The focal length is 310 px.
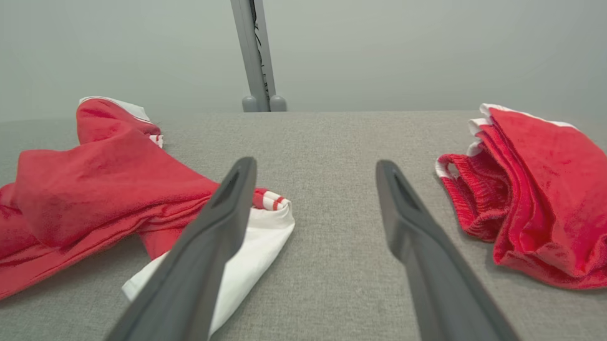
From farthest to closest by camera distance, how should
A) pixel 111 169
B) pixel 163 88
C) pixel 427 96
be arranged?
pixel 163 88 → pixel 427 96 → pixel 111 169

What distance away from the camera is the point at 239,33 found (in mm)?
650

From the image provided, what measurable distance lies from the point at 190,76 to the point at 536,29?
2.460 feet

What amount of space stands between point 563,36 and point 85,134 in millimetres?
794

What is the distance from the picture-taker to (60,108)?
0.858 m

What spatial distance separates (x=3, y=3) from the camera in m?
0.678

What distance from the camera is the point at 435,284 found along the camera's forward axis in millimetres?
68

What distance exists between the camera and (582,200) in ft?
0.655

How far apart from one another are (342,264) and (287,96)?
22.26 inches

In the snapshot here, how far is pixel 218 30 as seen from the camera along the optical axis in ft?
2.122

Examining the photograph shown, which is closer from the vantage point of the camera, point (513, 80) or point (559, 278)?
point (559, 278)

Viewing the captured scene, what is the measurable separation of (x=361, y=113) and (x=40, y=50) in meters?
0.831

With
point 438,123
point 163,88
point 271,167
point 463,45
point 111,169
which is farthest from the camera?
point 163,88

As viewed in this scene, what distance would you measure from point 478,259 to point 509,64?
0.558 m

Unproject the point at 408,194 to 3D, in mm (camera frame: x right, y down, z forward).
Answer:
(31, 7, 90)

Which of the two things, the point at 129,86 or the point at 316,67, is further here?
the point at 129,86

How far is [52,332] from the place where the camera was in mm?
215

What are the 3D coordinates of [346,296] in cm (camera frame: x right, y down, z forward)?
(2.9, 8.6, 21.2)

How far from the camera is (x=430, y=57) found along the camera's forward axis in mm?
614

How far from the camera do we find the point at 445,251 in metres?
0.073

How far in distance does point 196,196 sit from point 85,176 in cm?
8.4

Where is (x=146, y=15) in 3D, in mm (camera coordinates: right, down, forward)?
(-339, -336, 648)

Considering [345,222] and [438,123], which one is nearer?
[345,222]
